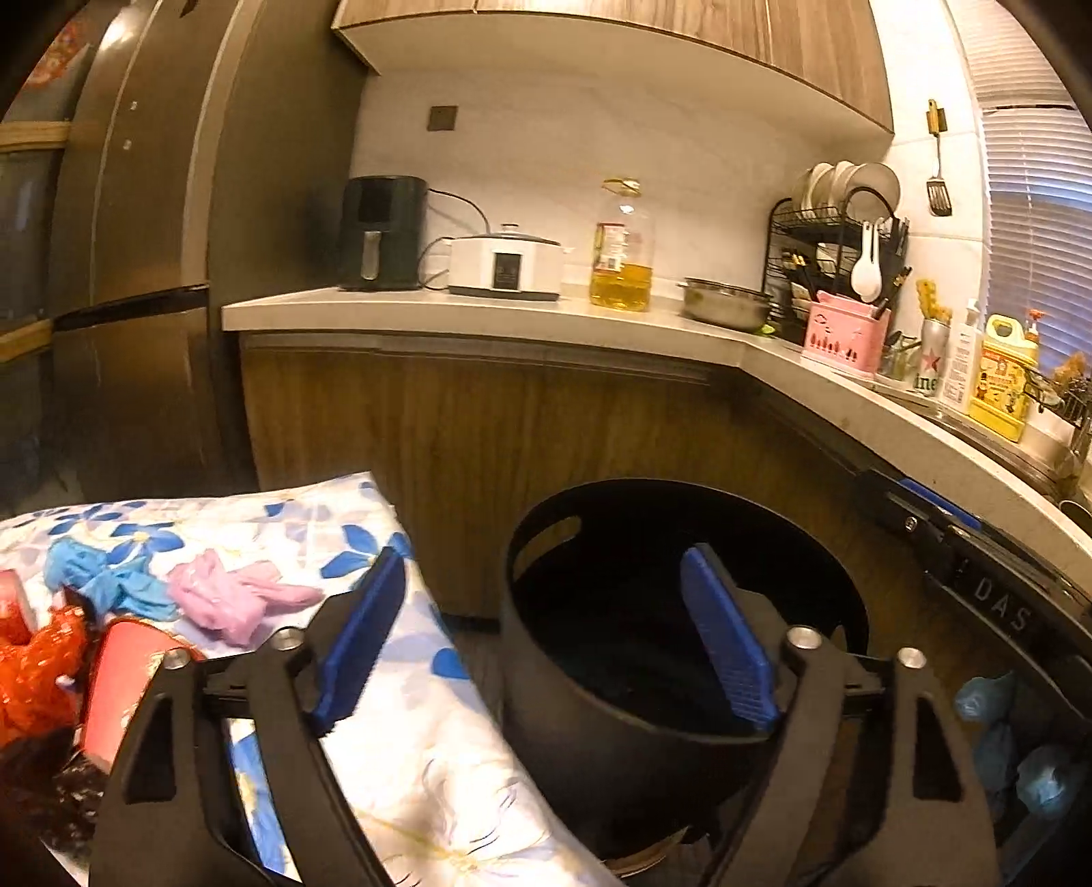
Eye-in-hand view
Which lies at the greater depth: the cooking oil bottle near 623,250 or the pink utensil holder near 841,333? The cooking oil bottle
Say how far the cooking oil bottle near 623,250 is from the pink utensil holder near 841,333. 548 mm
